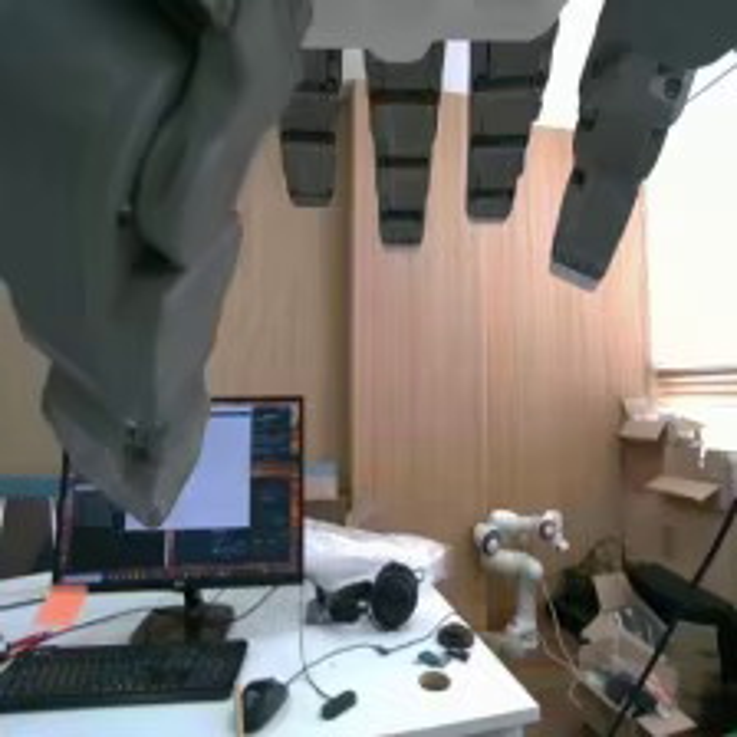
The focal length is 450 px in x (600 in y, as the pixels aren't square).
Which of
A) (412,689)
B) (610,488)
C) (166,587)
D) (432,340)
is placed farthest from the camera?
(610,488)

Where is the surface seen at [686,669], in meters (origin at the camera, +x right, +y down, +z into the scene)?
(1.324, 0.966, 1.894)

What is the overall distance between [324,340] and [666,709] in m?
2.10

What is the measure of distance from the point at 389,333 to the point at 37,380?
1926 millimetres

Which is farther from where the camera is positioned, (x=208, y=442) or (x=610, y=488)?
(x=610, y=488)

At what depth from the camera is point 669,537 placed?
2.72m

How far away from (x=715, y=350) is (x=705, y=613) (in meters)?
1.42

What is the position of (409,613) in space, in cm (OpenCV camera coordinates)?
(8.2, 41.7, 100.9)

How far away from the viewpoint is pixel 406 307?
269.0cm

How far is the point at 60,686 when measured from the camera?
79.5 cm

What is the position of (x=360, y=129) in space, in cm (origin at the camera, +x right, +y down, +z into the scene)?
(-7.7, -106.5, 268.2)

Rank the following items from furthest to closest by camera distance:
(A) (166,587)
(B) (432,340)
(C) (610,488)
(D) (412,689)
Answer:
(C) (610,488) → (B) (432,340) → (A) (166,587) → (D) (412,689)

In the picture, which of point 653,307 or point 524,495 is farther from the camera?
point 653,307

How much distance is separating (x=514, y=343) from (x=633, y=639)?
1.41 m

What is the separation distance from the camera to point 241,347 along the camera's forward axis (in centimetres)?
263.9

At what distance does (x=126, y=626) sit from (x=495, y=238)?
2.61 metres

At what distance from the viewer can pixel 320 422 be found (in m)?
2.72

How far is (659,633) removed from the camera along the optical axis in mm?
2115

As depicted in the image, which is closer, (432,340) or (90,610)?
(90,610)

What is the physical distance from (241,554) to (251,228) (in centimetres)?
199.0

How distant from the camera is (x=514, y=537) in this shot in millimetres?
2736

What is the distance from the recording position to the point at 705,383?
285.9 cm

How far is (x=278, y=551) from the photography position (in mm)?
1014
